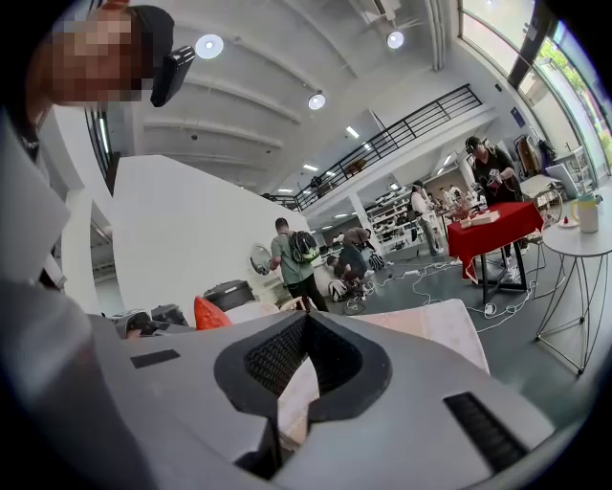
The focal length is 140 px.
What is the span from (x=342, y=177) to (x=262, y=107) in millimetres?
3934

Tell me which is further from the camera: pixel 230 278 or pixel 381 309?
pixel 230 278

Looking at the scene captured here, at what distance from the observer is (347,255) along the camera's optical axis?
2968 mm

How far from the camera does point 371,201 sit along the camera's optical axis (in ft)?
19.390

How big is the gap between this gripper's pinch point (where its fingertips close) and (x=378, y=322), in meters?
0.648

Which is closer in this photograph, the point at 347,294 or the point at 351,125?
the point at 347,294

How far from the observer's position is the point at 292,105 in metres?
4.227

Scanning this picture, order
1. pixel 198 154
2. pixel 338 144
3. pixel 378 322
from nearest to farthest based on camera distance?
pixel 378 322 → pixel 198 154 → pixel 338 144

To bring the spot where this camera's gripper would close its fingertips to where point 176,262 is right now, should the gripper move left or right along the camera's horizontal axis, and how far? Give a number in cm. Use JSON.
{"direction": "left", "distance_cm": 181.0}

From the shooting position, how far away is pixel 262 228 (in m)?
2.934

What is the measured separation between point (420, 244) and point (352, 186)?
113.45 inches

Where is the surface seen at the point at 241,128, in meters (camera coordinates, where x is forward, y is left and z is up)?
(4.464, 2.576, 4.244)

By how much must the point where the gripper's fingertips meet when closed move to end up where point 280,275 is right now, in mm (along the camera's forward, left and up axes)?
(2656, 538, -665)

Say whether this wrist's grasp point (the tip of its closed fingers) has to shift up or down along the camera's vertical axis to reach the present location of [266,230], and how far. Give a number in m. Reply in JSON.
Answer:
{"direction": "up", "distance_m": 0.236}

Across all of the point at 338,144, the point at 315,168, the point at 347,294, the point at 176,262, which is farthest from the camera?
the point at 315,168

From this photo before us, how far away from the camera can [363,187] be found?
4485mm

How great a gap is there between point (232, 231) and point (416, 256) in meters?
3.911

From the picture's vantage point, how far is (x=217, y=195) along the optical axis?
7.912 ft

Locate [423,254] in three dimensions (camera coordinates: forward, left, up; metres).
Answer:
(2.791, -2.641, -0.354)

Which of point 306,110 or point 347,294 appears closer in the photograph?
point 347,294

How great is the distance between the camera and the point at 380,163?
3.908 metres

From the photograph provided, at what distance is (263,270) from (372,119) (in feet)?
22.327

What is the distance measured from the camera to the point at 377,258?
325.9 centimetres

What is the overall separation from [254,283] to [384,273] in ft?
8.677

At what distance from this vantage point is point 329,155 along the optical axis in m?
6.723

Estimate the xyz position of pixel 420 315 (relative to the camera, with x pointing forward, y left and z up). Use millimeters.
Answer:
(461, -459, -314)

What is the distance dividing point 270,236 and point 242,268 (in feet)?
3.058
